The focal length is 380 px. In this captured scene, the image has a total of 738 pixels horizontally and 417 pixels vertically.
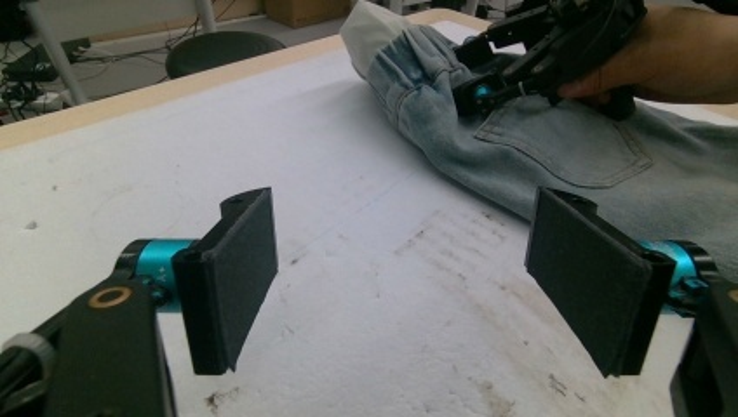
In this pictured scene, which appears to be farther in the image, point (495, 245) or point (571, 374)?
point (495, 245)

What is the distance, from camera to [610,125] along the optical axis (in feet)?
0.956

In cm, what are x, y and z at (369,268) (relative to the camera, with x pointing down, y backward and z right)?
(3.3, -20.4, 0.1)

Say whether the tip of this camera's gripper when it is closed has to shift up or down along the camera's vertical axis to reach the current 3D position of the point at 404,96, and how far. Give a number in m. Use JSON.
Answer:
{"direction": "up", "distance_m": 0.088}

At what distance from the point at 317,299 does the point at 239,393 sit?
0.053 metres

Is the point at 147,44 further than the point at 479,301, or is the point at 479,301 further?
the point at 147,44

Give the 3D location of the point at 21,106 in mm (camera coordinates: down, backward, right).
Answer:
(-388, -1453, -1343)

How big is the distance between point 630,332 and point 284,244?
0.170 metres

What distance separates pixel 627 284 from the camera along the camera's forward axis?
72 millimetres

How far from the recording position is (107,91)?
163.1 cm

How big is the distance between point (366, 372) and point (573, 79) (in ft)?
0.752

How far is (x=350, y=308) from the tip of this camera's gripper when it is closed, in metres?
0.087

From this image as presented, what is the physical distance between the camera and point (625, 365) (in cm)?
7.4

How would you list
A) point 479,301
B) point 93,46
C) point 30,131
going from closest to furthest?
point 479,301, point 30,131, point 93,46

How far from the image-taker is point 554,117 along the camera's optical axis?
0.928 feet

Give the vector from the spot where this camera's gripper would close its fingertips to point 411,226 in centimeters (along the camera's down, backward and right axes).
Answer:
(0.6, -11.7, 1.6)

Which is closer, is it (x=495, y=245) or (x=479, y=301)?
(x=479, y=301)

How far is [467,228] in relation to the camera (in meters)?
0.232

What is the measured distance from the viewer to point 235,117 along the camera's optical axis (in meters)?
0.308

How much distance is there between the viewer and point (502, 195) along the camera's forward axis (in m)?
0.243

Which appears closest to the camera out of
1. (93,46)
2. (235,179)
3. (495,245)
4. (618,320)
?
(618,320)

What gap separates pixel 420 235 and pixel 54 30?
170.6cm

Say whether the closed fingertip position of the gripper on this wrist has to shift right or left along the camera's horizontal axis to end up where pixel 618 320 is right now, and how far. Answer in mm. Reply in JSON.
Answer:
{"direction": "right", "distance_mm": 39}

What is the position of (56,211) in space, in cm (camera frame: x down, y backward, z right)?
(0.3, -21.9, -18.2)

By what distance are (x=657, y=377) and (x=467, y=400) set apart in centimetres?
9.1

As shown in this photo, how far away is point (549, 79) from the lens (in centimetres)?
24.8

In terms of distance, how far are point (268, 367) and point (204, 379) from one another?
26 mm
